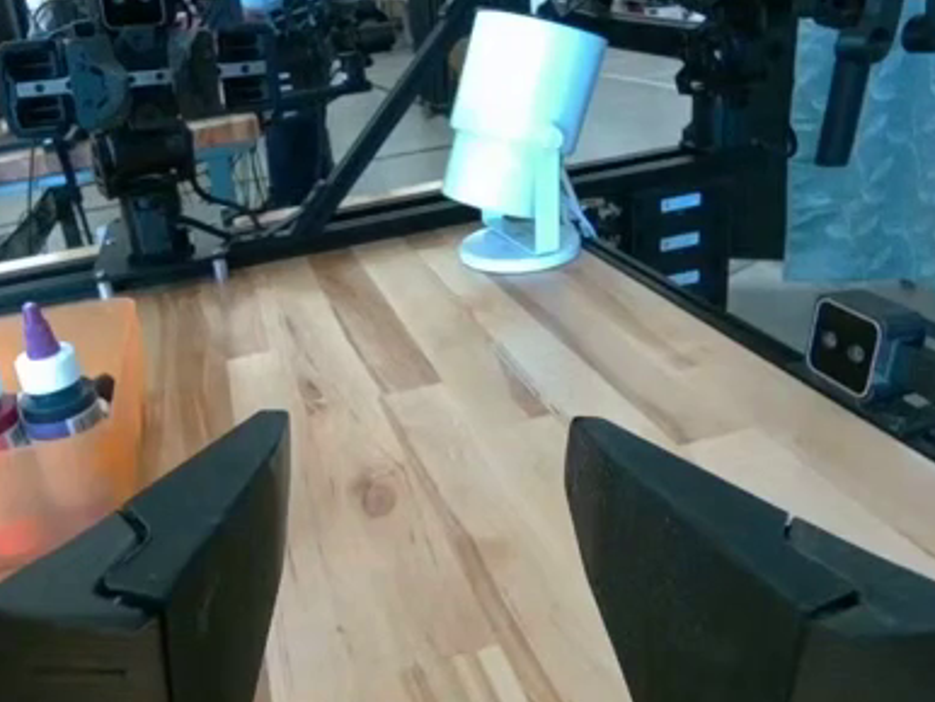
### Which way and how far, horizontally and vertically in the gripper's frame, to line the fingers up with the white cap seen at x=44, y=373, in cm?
Left by 16.1 cm, down by 9.2 cm

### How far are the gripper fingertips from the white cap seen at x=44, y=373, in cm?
About 29.8 cm

